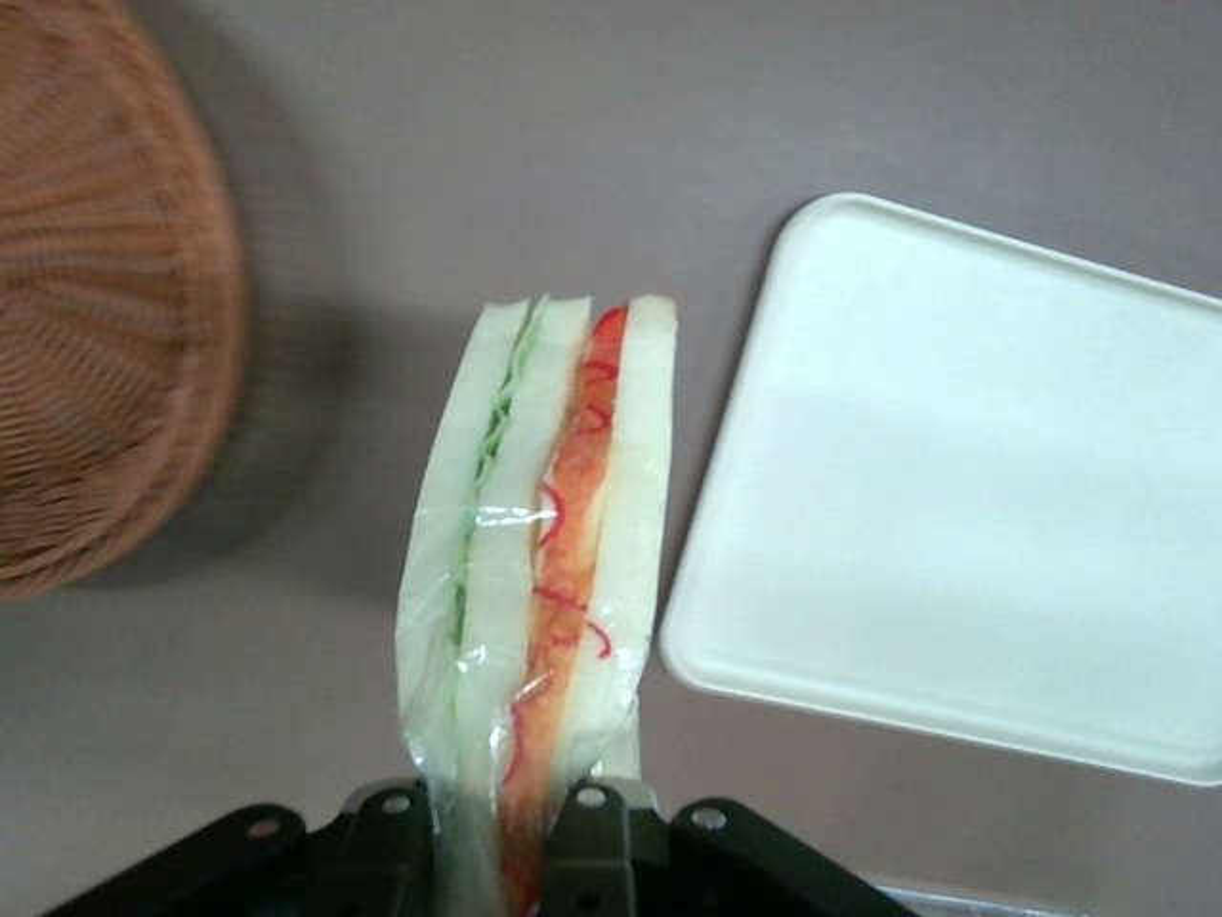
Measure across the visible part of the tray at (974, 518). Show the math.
Real span ≈ 27.6 cm
Edge pixels: (936, 733), (1031, 246)
Span in the image = √((1031 − 936)² + (733 − 246)²) = 496 px
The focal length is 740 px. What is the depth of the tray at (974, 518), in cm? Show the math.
Distance = focal length × real span / span in the image = 740 × 27.6 / 496 = 41.2 cm
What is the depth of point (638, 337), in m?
0.175
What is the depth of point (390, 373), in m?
0.364
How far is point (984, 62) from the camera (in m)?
0.338
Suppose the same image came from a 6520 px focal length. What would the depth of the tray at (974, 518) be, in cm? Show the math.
Distance = focal length × real span / span in the image = 6520 × 27.6 / 496 = 362.8 cm
